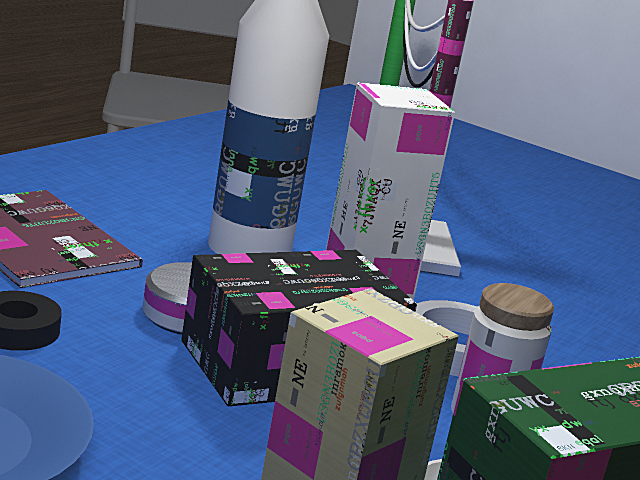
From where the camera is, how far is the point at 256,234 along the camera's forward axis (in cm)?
112.7

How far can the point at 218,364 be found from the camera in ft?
2.918

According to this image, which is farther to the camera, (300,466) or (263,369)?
(263,369)

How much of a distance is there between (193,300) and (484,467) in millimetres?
476

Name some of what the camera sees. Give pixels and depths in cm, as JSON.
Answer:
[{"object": "box", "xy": [391, 178], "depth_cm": 101.1}]

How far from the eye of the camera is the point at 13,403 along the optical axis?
2.684 ft

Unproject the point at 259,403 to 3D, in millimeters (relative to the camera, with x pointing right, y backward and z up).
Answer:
(-48, -889, -129)

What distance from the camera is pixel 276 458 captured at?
0.650 metres

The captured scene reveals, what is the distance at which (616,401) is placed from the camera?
0.511m

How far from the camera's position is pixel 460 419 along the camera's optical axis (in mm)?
509

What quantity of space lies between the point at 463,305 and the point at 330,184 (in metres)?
0.381

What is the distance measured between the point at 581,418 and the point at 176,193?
0.855 metres

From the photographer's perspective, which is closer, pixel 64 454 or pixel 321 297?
pixel 64 454

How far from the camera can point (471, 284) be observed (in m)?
1.187

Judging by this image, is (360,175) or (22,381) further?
(360,175)

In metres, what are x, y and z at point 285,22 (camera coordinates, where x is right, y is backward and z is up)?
(-0.032, -1.054, 0.203)

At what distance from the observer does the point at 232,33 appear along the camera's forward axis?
2.995m

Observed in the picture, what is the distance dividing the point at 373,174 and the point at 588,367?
19.18 inches
